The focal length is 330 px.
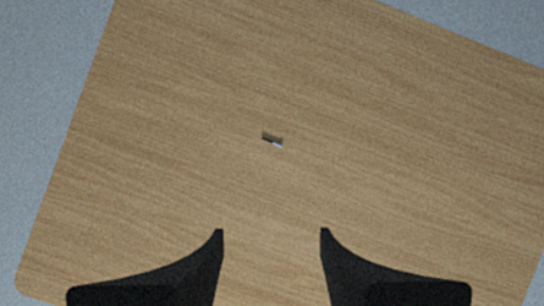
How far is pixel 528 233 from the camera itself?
1.040 ft

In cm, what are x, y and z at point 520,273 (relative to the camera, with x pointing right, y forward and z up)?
(23.8, 32.0, -11.4)

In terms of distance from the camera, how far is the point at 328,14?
0.30 metres

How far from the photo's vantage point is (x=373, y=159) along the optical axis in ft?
1.01

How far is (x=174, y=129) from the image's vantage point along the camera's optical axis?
0.30m

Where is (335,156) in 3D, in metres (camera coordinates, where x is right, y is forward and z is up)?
(0.059, 0.306, -0.002)

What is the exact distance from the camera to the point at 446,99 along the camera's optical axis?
30.5 cm

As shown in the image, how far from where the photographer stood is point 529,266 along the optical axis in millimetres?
319

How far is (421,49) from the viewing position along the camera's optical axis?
0.985 feet

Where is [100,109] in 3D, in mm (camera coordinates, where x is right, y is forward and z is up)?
(-151, 297, 39)

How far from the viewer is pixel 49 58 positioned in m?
0.29

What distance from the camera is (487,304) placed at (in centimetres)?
32.1
